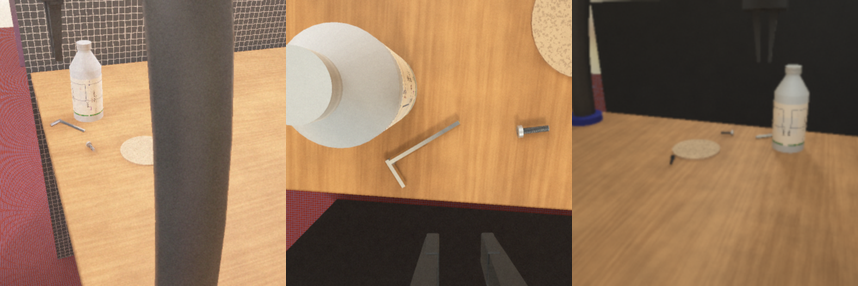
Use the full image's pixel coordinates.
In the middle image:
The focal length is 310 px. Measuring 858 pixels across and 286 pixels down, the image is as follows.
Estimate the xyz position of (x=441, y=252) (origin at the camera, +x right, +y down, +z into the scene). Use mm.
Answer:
(34, 302, 859)

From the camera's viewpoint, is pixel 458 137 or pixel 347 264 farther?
pixel 347 264

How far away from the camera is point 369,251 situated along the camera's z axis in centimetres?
84.3

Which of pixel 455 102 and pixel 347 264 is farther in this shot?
pixel 347 264

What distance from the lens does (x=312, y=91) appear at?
0.395 feet

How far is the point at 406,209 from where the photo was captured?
1.15 meters

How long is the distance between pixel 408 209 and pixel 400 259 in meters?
0.34

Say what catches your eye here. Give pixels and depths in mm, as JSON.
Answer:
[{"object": "bottle", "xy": [318, 85], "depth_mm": 120}, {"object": "bolt", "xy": [530, 130], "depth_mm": 278}, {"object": "hex key", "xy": [416, 148], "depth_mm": 287}]

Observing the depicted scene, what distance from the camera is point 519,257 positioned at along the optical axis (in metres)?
0.85

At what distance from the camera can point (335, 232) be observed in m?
0.94

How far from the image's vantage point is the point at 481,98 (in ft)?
0.93

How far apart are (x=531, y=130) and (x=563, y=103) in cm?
4.0

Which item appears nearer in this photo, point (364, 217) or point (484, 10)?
point (484, 10)

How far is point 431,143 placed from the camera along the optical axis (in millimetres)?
292

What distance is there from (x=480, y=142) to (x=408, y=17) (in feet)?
0.42

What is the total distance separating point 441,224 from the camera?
103.8cm

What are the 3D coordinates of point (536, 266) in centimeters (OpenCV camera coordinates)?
(28.5, 32.8, 81.0)
